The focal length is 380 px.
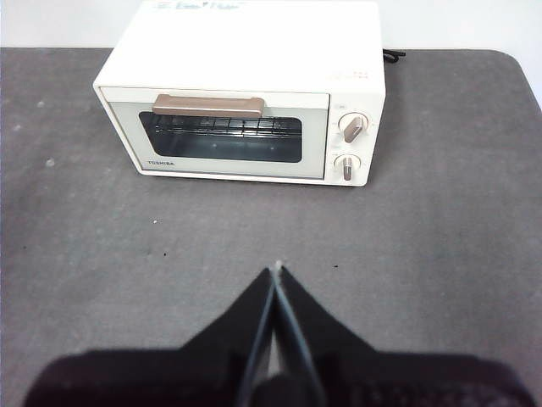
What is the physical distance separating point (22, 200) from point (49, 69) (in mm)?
357

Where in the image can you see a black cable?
(391, 57)

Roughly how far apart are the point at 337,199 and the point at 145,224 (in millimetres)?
301

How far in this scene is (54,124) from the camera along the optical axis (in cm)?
72.0

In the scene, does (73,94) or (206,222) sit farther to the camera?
(73,94)

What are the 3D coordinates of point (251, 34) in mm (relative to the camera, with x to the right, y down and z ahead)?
(-36, -228, 520)

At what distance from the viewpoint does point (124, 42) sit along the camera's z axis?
517mm

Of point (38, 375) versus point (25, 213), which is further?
point (25, 213)

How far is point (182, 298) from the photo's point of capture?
517 mm

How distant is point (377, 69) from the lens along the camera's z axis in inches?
18.19

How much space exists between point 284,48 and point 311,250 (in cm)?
27.9

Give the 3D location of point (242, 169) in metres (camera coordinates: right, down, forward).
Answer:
(-0.054, -0.051, 0.585)

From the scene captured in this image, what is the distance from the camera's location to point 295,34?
51.7 centimetres

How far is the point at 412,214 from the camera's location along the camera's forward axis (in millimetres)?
587

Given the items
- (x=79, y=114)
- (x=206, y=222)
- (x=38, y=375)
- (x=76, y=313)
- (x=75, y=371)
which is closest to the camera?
(x=75, y=371)

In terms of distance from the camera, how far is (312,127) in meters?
0.498

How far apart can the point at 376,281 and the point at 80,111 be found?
0.626 meters

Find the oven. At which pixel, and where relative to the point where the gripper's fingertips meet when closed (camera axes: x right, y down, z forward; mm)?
(245, 101), offset (-39, -148, 328)

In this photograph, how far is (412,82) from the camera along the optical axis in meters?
0.770
